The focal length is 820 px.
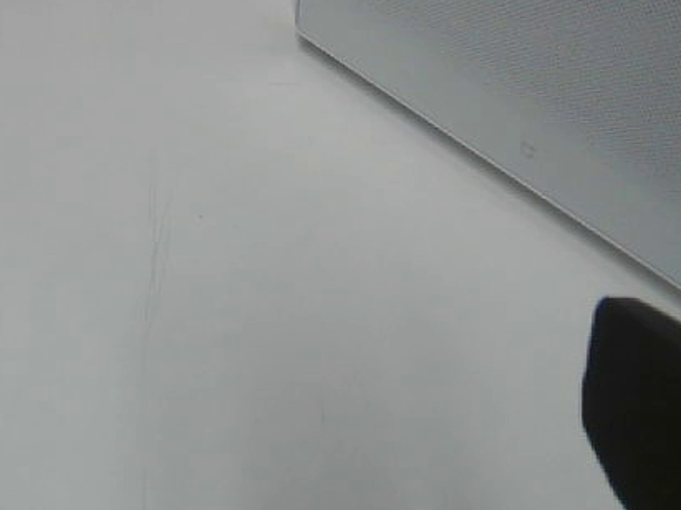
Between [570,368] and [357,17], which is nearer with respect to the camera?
[570,368]

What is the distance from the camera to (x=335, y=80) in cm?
53.7

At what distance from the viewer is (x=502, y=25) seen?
43.3 cm

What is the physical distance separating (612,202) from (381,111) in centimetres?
14.8

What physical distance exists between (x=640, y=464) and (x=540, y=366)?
0.307 meters

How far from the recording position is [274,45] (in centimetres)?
55.7

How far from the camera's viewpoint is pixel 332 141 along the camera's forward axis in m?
0.501

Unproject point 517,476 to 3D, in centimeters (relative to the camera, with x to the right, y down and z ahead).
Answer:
(7.7, 9.6, 38.2)

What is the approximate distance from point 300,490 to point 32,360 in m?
0.145

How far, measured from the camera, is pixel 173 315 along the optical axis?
41.9cm

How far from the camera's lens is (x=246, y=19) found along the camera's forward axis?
575 mm

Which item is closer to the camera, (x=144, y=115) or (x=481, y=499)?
(x=481, y=499)

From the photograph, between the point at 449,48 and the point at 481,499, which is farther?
the point at 449,48

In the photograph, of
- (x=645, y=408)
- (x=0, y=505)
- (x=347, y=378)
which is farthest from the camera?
(x=347, y=378)

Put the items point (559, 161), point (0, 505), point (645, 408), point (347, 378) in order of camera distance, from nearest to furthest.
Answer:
point (645, 408)
point (0, 505)
point (347, 378)
point (559, 161)

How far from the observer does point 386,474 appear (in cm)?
37.8

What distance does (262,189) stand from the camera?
475 millimetres

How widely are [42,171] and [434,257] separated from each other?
235 mm

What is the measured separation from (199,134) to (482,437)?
0.243m

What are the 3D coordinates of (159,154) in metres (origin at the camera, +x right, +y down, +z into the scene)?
(-0.110, -0.060, 0.487)

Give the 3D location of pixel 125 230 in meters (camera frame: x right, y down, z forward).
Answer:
(-0.120, -0.013, 0.450)

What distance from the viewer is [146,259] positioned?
0.440m

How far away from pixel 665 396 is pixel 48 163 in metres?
0.434
